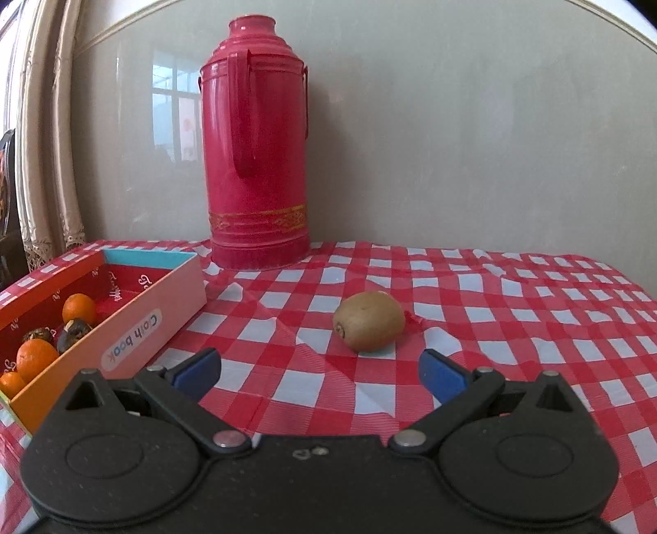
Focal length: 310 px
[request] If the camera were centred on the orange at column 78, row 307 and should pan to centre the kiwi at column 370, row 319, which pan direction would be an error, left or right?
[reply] left
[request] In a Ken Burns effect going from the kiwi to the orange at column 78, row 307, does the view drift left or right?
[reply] left
